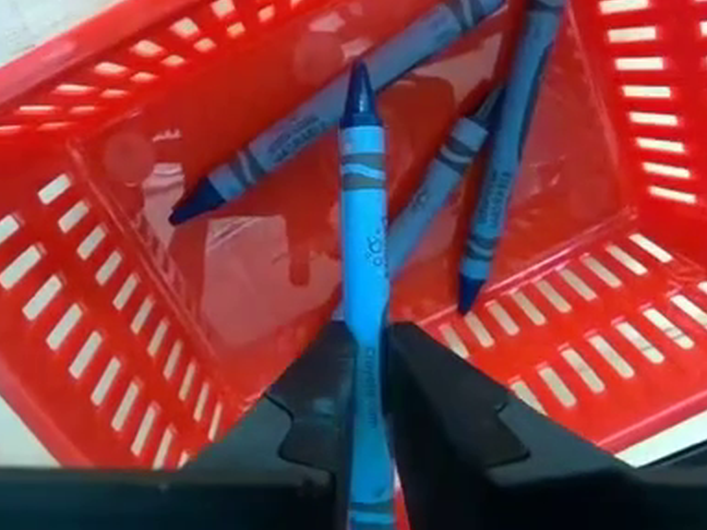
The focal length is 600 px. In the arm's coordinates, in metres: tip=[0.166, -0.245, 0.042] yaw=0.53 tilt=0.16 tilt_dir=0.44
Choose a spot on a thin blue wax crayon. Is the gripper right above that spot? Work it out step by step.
Thin blue wax crayon: at (360, 263)
Where the gripper would land: (327, 251)
Error right in the picture ≈ -0.002 m
Error up in the picture ≈ 0.018 m
Picture right, in the arm's axes = (cos(yaw), sin(yaw)) = (cos(0.53), sin(0.53)) = (0.863, 0.506)
Picture up, in the arm's axes = (-sin(yaw), cos(yaw)) = (-0.506, 0.863)
Move = error right * picture right + error up * picture up = -0.002 * (0.863, 0.506) + 0.018 * (-0.506, 0.863) = (-0.011, 0.015) m
Target = tip + move = (0.166, -0.245) + (-0.011, 0.015) = (0.155, -0.230) m
Distance to move = sqrt((-0.011)^2 + 0.015^2) = 0.019 m
Lined up (within 0.02 m)? 0.019 < 0.02, so yes
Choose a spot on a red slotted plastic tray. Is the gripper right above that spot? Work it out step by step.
Red slotted plastic tray: at (685, 78)
Where the gripper would land: (327, 251)
Error right in the picture ≈ 0.073 m
Error up in the picture ≈ 0.046 m
Picture right, in the arm's axes = (cos(yaw), sin(yaw)) = (cos(0.53), sin(0.53)) = (0.863, 0.506)
Picture up, in the arm's axes = (-sin(yaw), cos(yaw)) = (-0.506, 0.863)
Move = error right * picture right + error up * picture up = 0.073 * (0.863, 0.506) + 0.046 * (-0.506, 0.863) = (0.040, 0.077) m
Target = tip + move = (0.166, -0.245) + (0.040, 0.077) = (0.206, -0.168) m
Distance to move = sqrt(0.040^2 + 0.077^2) = 0.087 m
Lined up (within 0.02 m)? 0.087 >= 0.02, so no
